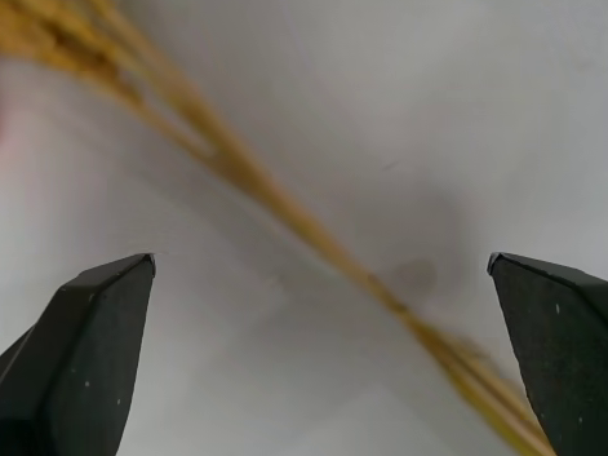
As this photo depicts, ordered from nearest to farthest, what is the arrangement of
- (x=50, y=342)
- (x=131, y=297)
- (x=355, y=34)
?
1. (x=50, y=342)
2. (x=131, y=297)
3. (x=355, y=34)

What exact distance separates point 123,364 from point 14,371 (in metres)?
0.02

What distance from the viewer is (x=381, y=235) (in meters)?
0.12

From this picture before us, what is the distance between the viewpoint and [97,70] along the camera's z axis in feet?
0.36

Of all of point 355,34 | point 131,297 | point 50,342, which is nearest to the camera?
point 50,342

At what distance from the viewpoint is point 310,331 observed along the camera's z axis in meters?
0.12

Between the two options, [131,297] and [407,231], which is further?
[407,231]

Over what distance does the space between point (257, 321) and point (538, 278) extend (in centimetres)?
6.3

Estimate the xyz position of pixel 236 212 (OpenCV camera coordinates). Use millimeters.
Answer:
(-16, -4, 121)

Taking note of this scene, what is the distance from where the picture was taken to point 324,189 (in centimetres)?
12.2

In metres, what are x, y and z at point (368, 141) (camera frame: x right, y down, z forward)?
(0.015, -0.020, 0.121)

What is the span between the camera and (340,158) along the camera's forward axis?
12.1 centimetres

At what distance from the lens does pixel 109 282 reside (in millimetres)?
78

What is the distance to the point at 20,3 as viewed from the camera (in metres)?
0.10

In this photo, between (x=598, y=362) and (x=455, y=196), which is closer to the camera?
(x=598, y=362)

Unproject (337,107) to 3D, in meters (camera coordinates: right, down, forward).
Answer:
(0.008, -0.028, 0.121)

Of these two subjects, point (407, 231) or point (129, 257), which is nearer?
point (129, 257)

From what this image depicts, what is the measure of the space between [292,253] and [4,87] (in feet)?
0.26

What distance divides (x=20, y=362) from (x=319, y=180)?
0.253 feet

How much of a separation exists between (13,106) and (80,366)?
0.265ft

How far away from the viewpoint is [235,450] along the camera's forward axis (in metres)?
0.12

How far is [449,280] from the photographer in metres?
0.12

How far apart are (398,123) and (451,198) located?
0.02 m
